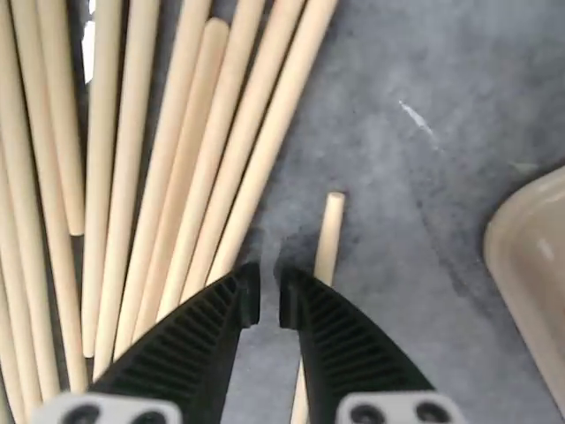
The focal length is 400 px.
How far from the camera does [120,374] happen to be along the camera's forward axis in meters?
0.084

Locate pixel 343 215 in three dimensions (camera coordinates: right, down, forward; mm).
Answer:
(15, 1, 112)

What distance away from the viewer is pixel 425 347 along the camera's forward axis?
0.132m

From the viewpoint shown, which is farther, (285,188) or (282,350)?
(282,350)

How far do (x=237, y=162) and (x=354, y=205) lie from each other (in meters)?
0.034

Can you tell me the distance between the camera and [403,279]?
0.121m

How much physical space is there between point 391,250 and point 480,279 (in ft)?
0.097

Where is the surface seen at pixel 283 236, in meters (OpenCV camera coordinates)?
(-0.002, 0.007, 0.115)

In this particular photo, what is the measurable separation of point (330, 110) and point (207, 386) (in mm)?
70

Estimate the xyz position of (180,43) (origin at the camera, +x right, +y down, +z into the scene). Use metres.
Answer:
(-0.025, -0.038, 0.090)

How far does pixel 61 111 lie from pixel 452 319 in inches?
4.94

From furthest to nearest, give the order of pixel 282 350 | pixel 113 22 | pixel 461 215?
pixel 282 350, pixel 461 215, pixel 113 22

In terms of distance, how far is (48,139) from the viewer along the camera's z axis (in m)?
0.100

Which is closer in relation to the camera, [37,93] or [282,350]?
[37,93]

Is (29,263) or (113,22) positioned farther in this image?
(29,263)

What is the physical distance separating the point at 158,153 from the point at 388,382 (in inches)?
3.00

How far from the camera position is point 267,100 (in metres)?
0.098

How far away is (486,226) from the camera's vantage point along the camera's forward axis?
11.2cm

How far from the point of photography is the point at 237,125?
0.099 metres

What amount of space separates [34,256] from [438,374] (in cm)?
13.3

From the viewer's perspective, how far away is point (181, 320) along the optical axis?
0.099 meters

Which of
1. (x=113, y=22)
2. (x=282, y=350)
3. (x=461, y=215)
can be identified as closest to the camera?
(x=113, y=22)

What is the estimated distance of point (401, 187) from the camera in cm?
10.8
